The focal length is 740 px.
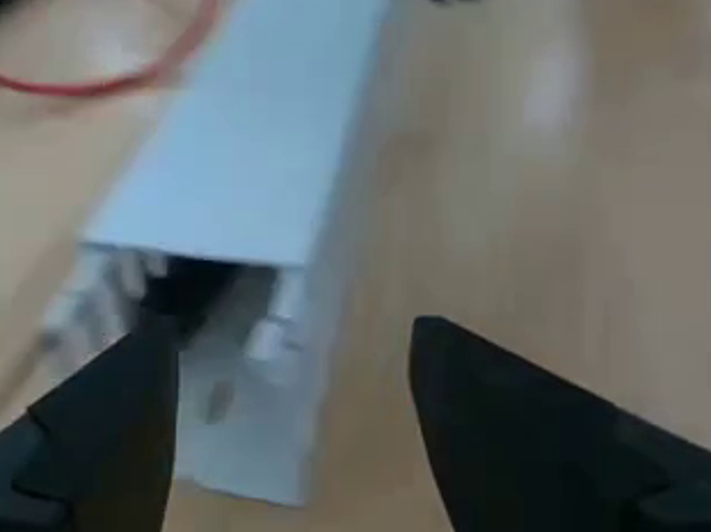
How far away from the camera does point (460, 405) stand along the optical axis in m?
0.093

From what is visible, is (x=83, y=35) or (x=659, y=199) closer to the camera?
(x=659, y=199)

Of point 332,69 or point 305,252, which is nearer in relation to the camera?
point 305,252

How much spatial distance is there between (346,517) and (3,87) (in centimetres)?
25.2

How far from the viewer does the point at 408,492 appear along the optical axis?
6.62 inches

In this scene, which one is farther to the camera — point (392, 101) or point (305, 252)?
point (392, 101)

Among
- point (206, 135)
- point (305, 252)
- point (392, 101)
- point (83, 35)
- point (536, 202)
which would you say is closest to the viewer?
point (305, 252)

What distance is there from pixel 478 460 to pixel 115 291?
0.303ft

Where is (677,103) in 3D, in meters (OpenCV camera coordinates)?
(0.117, -0.060, 0.291)

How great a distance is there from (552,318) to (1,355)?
15.0cm

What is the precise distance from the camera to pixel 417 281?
21.9 centimetres

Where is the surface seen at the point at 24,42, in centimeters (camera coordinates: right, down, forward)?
(-16.6, -11.2, 34.5)

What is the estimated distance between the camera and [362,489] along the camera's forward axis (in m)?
0.168

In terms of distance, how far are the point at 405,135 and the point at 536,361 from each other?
111 mm

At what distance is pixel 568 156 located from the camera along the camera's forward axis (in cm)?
26.6

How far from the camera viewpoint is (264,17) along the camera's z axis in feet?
0.758

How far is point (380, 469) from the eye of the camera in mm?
172

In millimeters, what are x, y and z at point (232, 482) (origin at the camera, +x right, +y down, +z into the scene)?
(-28, 49, 167)

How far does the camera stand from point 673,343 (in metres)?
0.202

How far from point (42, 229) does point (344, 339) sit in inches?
4.36

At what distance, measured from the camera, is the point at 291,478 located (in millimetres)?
169

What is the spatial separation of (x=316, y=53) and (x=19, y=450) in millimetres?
169

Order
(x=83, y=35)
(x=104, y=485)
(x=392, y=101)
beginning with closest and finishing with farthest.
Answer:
(x=104, y=485) → (x=392, y=101) → (x=83, y=35)
